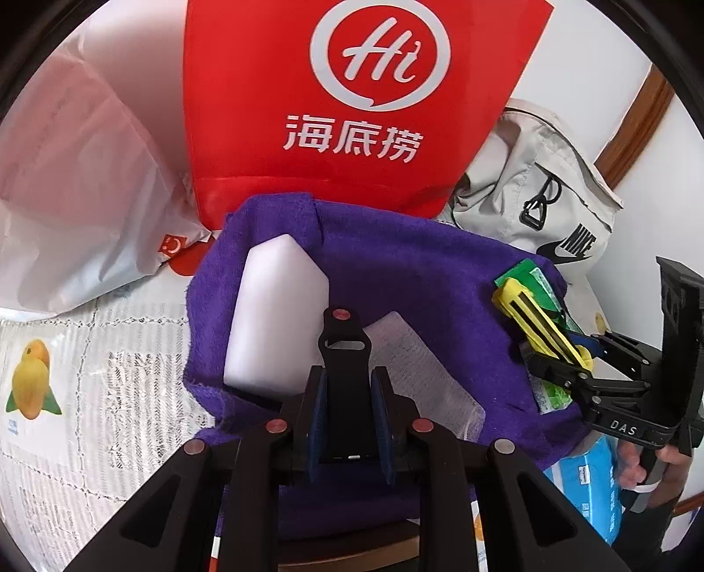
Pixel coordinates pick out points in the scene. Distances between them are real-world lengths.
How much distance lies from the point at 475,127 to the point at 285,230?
168mm

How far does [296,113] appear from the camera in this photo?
0.433 ft

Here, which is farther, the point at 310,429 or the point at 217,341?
the point at 217,341

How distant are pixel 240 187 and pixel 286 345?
4.97 inches

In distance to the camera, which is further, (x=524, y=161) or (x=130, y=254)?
(x=524, y=161)

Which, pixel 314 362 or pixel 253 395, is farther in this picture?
pixel 314 362

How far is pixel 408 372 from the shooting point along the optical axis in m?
0.173

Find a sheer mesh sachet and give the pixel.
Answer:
(423,374)

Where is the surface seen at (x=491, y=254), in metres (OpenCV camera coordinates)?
(0.147, -0.052, 0.245)

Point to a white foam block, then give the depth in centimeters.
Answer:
(275,321), 12.0 centimeters

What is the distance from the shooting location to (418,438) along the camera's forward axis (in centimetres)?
6.9

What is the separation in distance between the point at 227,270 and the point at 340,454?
115 mm

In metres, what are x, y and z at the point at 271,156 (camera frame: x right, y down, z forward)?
(-0.051, -0.100, 0.157)

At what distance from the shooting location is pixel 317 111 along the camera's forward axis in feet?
0.438

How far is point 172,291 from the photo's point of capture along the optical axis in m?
0.165

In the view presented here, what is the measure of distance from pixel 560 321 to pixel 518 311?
2.35 inches

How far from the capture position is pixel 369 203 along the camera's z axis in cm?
21.4

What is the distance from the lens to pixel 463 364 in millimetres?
194

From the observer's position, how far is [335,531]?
0.089m
